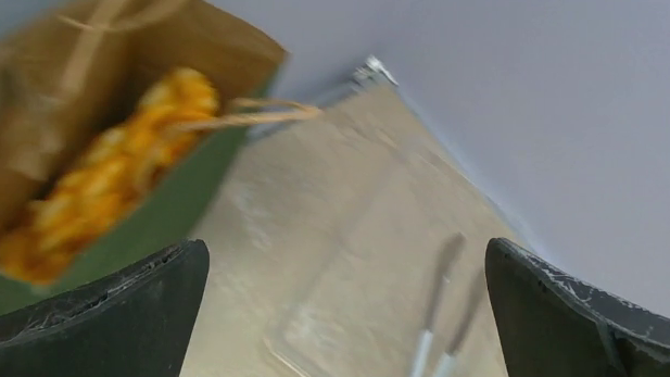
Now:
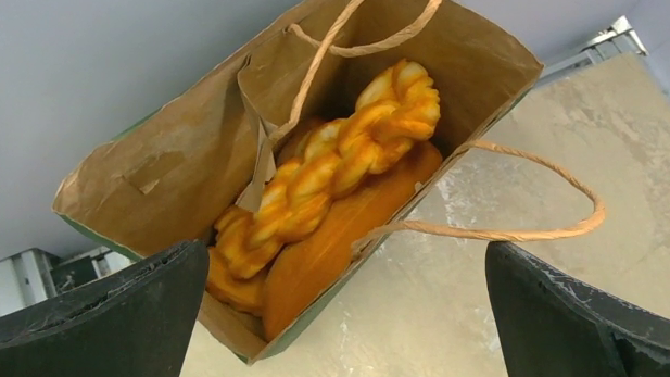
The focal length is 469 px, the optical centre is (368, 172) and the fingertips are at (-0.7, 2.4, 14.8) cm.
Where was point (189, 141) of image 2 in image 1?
out of view
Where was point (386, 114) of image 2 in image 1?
[168, 111]
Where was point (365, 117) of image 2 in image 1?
[149, 117]
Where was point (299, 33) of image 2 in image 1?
[71, 22]
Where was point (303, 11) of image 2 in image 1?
[73, 8]
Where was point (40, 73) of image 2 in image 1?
out of view
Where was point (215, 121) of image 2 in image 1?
out of view
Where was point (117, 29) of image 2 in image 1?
out of view
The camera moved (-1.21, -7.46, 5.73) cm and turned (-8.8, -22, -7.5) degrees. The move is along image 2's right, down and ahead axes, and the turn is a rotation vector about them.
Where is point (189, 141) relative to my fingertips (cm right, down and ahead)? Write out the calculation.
Match in image 1: out of view, so can't triangulate
Estimated depth ~ 25.1 cm
Right of the camera = (x - centre x) * depth / focal length = (189 - 368) * 25.1 / 469 = -9.6 cm
Down from the camera = (y - centre y) * depth / focal length = (141 - 172) * 25.1 / 469 = -1.7 cm
Offset = (right, down, depth) - fingertips = (-9.6, -1.7, 25.1) - (-0.7, 2.4, 14.8) = (-8.9, -4.1, 10.3) cm
Between the fingers? no
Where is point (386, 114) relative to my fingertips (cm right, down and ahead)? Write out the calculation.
Match in image 1: (168, 111)
Lens distortion: small
Without the rotation = (168, 111) rotated by (8.8, 22, 7.5) degrees = (369, 30)
Parallax in y = 30 - 114 = -84 px
Pixels from centre = 30 - 172 = -142 px
Depth = (focal length * move down - pixels from centre * move ahead) / parallax = (469 * (-7.46) - (-142) * 5.73) / (-84) = (-3498.74 - (-813.66)) / (-84) = -2685.08 / (-84) = 32.0 cm
Right of the camera = (x - centre x) * depth / focal length = (386 - 368) * 32.0 / 469 = 1.2 cm
Down from the camera = (y - centre y) * depth / focal length = (114 - 172) * 32.0 / 469 = -4.0 cm
Offset = (right, down, depth) - fingertips = (1.2, -4.0, 32.0) - (-0.7, 2.4, 14.8) = (1.9, -6.4, 17.2) cm
Between the fingers? no
